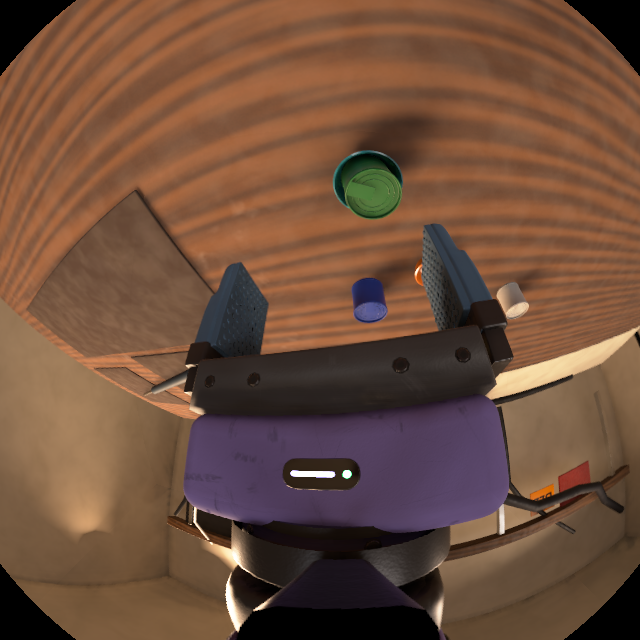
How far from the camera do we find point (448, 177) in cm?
22.1

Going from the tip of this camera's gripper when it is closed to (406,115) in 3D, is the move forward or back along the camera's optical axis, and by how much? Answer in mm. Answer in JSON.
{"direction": "forward", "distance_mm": 42}

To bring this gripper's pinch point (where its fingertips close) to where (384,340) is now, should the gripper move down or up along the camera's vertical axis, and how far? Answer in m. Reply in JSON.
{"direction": "down", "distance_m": 0.034}

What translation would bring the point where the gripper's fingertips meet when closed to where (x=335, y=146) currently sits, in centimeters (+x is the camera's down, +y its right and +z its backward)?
(-15.1, 0.8, -7.7)

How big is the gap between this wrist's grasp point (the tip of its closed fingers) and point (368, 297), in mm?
222

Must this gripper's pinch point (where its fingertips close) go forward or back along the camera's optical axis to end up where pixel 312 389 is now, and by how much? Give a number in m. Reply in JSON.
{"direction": "back", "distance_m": 0.064}

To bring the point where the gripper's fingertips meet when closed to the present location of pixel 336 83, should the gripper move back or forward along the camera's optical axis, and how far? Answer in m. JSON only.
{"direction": "forward", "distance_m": 0.020}

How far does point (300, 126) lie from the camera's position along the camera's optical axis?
0.19m

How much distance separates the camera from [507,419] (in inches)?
59.21

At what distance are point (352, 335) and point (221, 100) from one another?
0.46 metres

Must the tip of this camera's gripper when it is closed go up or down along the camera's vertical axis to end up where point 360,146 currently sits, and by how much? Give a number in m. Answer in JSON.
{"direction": "up", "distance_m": 0.151}

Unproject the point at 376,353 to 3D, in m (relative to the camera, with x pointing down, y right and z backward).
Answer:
(0.009, 0.016, -0.065)

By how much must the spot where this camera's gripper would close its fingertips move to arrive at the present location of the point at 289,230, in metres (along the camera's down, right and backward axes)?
(-0.087, -0.048, -0.168)

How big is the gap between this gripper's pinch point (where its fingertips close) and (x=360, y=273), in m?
0.24

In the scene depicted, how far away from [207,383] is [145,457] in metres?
2.72

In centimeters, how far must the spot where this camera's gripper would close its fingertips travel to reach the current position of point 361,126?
17.7

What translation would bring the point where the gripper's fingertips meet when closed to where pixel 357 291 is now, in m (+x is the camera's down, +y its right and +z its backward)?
(-0.015, 0.048, -0.231)

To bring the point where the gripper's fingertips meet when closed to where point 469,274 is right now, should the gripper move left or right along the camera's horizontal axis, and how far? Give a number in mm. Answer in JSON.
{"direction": "right", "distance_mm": 48}

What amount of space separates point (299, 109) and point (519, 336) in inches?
27.72

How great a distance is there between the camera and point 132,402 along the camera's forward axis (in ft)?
5.78
